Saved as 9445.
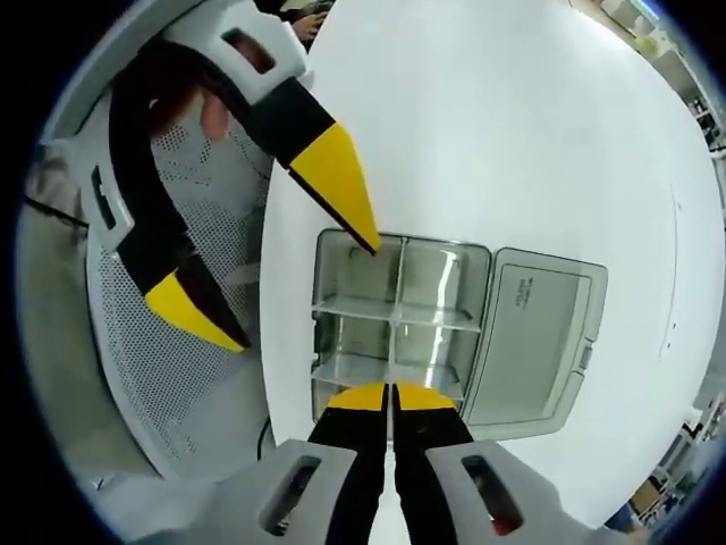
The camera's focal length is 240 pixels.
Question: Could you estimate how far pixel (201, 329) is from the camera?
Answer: Approximately 70 mm.

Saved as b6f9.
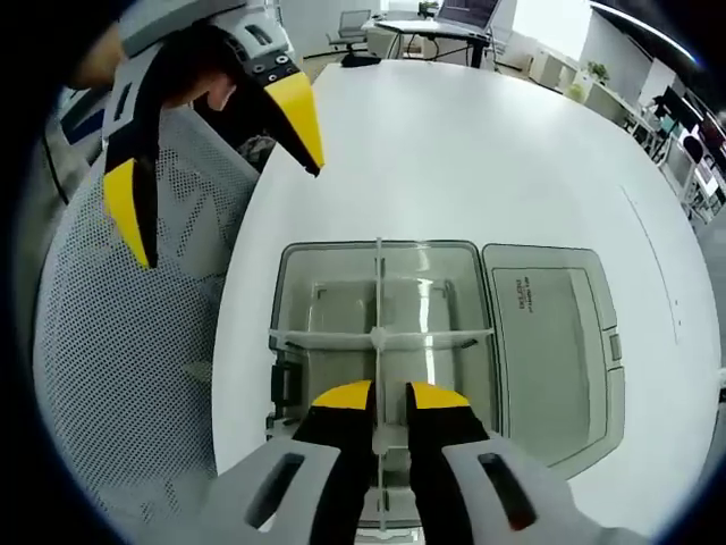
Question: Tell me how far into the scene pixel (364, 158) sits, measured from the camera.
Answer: Approximately 237 mm.

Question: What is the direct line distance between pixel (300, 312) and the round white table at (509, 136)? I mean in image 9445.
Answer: Approximately 262 mm.

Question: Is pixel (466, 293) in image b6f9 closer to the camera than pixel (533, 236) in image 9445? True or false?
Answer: True.

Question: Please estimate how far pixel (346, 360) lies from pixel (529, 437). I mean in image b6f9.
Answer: Approximately 131 mm.

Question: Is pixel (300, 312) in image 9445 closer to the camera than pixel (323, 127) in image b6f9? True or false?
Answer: True.

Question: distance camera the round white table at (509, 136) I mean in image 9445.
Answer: Approximately 176 mm.

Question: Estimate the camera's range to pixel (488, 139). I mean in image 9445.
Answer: Approximately 179 mm.

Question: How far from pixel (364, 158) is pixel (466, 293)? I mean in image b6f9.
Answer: Approximately 180 mm.

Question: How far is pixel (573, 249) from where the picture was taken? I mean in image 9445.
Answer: Approximately 176 mm.

